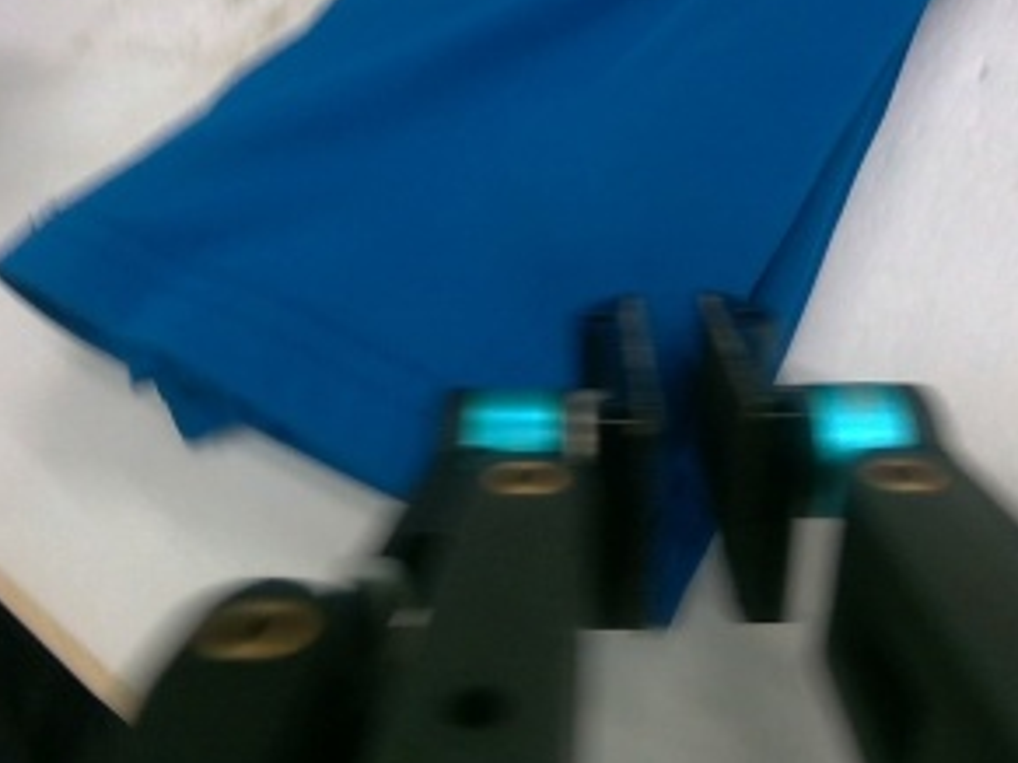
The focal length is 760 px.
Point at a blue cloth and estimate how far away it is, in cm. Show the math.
Position in the image: (557, 127)
Opposite edges: (87, 341), (917, 13)
Apparent size = √((917 − 87)² + (341 − 13)²) = 892 px
Real size ≈ 17.2 cm
Depth = focal length × real size ÷ apparent size = 760 × 17.2 ÷ 892 = 14.7 cm
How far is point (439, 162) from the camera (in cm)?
16.4
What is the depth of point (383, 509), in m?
0.12
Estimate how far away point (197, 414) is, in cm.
15.2
